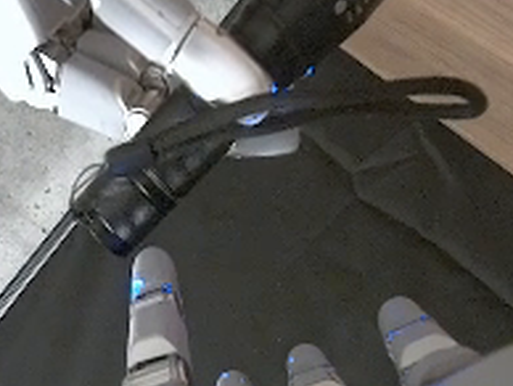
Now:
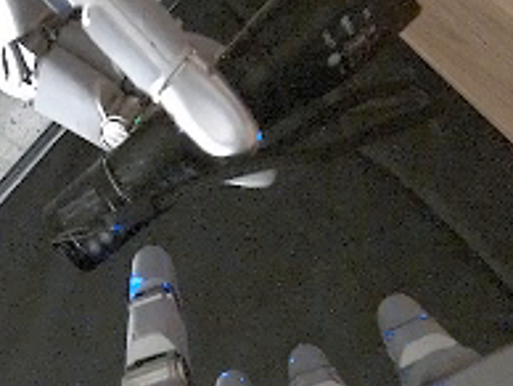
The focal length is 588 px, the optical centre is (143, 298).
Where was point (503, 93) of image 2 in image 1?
[511, 137]
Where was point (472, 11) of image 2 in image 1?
[467, 61]
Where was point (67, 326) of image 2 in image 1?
out of view
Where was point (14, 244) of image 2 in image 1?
[40, 323]
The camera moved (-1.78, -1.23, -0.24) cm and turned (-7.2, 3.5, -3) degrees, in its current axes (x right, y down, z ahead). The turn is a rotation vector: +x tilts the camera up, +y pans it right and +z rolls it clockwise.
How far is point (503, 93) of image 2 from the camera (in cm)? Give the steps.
In image 1: (511, 137)
Lens distortion: small, but non-square pixels can throw off triangulation
Estimated depth: about 50.0 cm
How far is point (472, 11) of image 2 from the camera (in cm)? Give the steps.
In image 1: (467, 61)
Lens distortion: small, but non-square pixels can throw off triangulation
Estimated depth: about 46.1 cm
